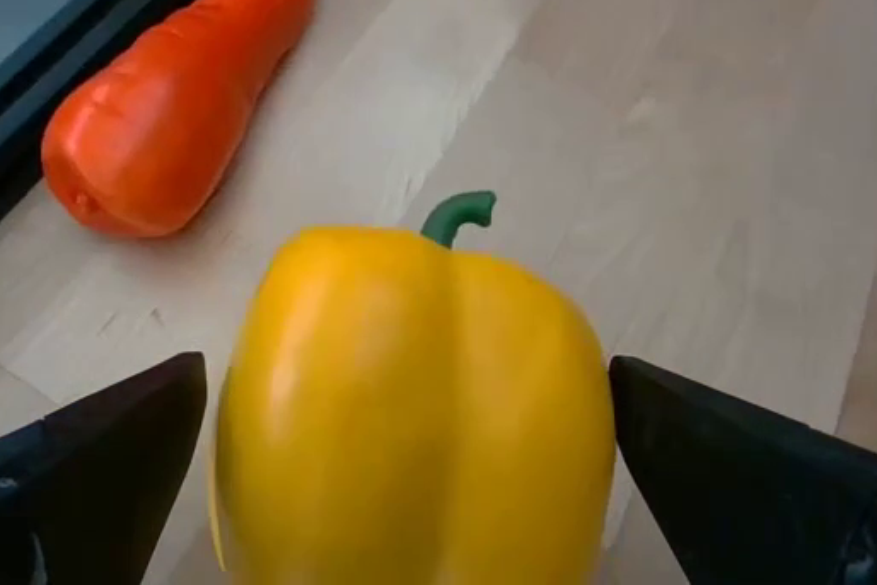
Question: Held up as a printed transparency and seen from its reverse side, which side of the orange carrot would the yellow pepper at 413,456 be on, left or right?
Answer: left

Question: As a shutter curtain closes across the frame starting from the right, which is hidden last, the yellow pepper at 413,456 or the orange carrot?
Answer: the orange carrot

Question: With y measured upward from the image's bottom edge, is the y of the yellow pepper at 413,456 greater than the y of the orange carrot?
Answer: no

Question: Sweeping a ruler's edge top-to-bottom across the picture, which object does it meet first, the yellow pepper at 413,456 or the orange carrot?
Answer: the orange carrot

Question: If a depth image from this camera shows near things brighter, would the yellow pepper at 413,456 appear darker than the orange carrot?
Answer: no

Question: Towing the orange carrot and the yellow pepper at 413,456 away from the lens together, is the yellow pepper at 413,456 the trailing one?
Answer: yes

